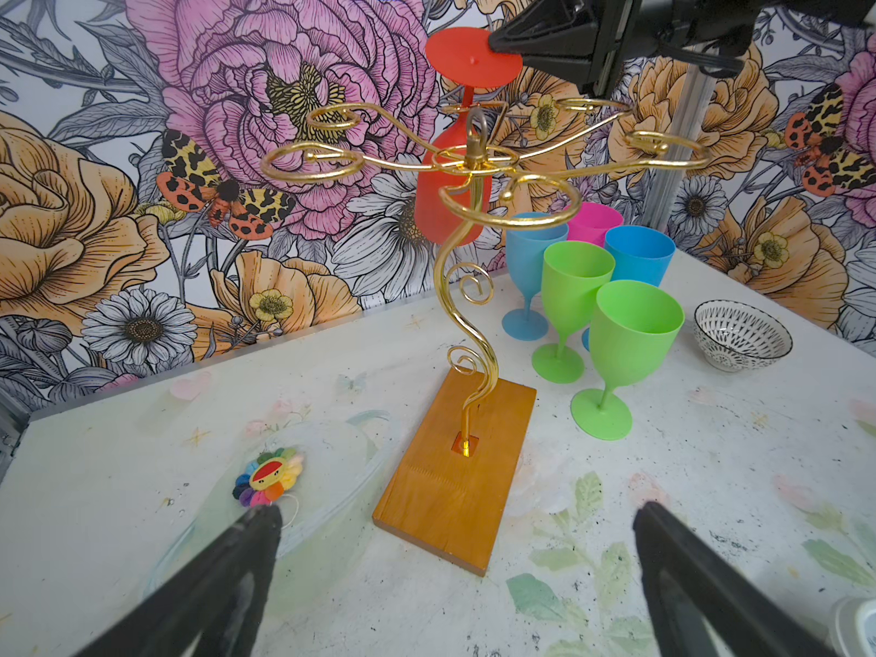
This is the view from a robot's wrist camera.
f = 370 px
Prompt: From the fingertips, how far forward (along the gripper axis) is the rainbow flower charm, in cm?
Response: 23.3 cm.

Prompt: Estimate how far the rainbow flower charm sits to the left or right of the gripper tips. Report lengths in cm.
Response: 20.0 cm to the left.

